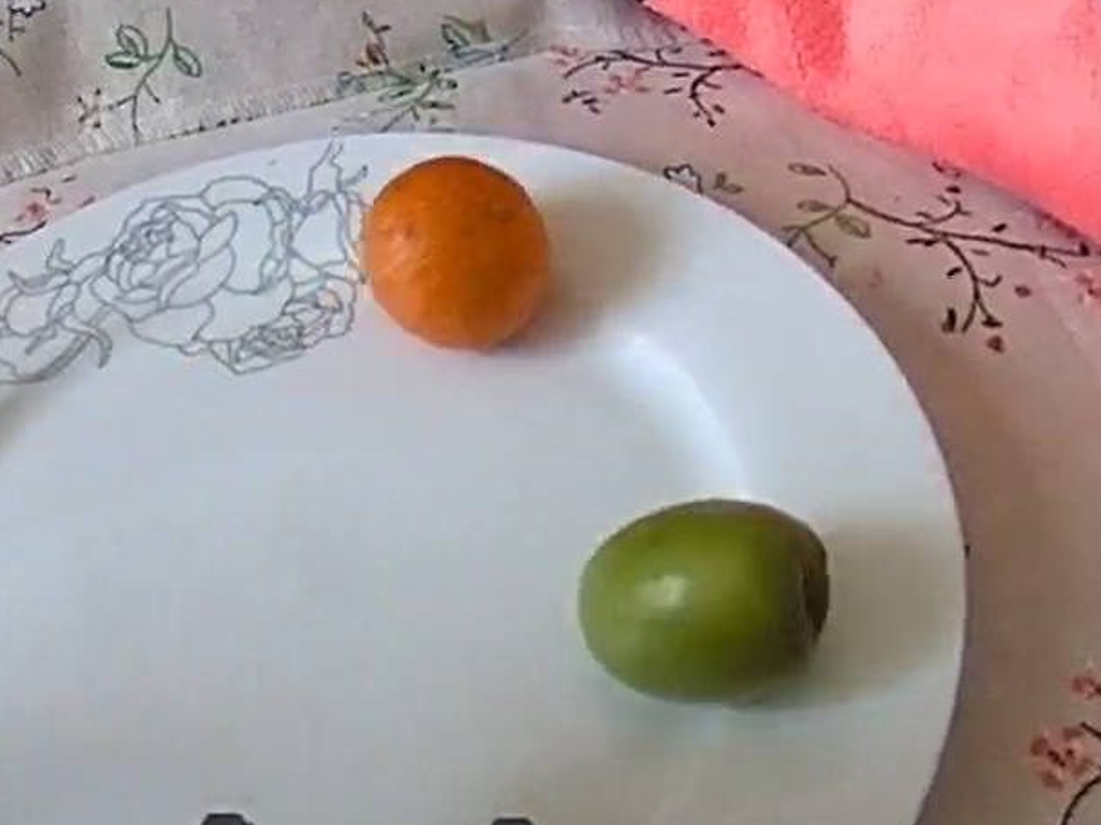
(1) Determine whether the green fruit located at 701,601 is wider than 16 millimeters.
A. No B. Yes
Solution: B
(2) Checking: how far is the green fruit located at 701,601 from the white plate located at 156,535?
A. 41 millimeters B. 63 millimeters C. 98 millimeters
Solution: C
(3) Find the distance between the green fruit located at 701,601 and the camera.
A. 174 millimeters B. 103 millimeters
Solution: A
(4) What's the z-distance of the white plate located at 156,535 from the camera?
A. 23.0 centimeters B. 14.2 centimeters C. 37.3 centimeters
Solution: A
